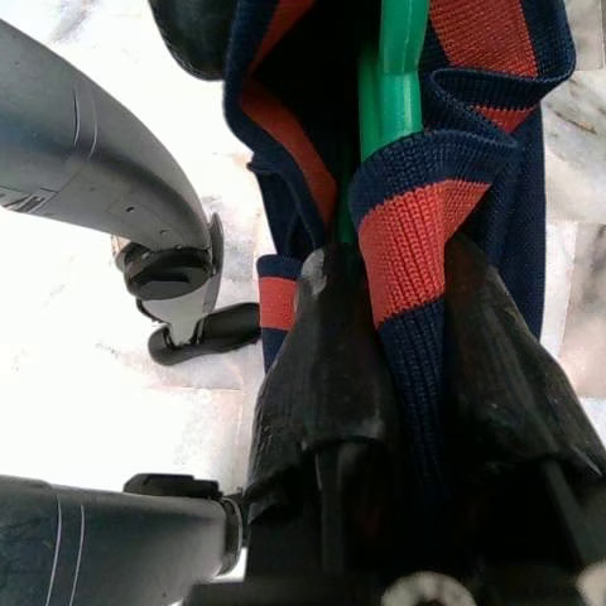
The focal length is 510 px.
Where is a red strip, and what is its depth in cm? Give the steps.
Location: (407, 230)
Edge pixels: (404, 195), (443, 281)
Apparent size = √((443 − 404)² + (281 − 195)²) = 94 px
Real size ≈ 1.1 cm
Distance = focal length × real size ÷ apparent size = 510 × 1.1 ÷ 94 = 6.0 cm
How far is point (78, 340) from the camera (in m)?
0.801
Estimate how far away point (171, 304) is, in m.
0.534
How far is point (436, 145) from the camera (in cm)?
6.3
